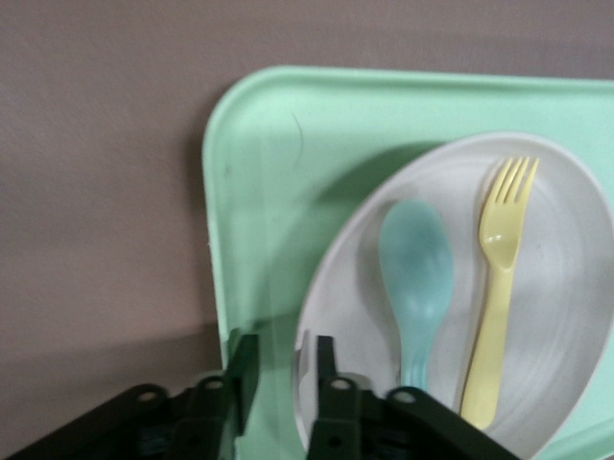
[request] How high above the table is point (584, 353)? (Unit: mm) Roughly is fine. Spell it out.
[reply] twenty-two millimetres
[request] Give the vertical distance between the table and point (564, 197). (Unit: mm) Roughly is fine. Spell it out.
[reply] twenty-one millimetres
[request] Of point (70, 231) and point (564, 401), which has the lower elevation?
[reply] point (70, 231)
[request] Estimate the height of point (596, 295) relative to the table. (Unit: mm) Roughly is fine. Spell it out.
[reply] twenty-one millimetres
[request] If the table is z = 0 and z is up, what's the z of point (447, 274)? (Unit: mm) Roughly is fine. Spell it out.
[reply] sixteen millimetres
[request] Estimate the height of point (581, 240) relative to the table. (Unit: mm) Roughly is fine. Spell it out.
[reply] twenty millimetres
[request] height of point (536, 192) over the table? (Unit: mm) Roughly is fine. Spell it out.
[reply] eighteen millimetres
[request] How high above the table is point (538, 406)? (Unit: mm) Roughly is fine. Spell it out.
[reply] eighteen millimetres
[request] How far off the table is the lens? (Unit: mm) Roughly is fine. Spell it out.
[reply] one hundred forty-four millimetres
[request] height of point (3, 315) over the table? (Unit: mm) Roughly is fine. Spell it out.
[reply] zero millimetres
